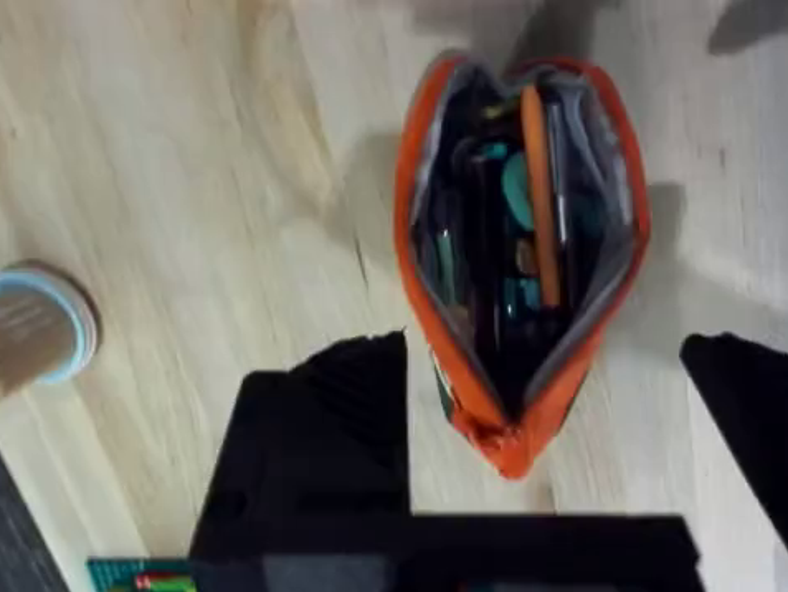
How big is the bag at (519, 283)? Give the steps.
Physical size ≈ 21.1 cm
Endpoints: (513, 477), (526, 65)
Apparent size = √((526 − 513)² + (477 − 65)²) = 412 px
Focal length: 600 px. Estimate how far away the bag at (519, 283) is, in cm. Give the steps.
Depth = focal length × physical size ÷ apparent size = 600 × 21.1 ÷ 412 = 30.7 cm
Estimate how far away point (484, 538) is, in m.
0.095
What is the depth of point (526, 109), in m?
0.279
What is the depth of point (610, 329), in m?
0.365
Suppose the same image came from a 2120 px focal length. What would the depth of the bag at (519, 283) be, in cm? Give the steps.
Depth = focal length × physical size ÷ apparent size = 2120 × 21.1 ÷ 412 = 108.6 cm
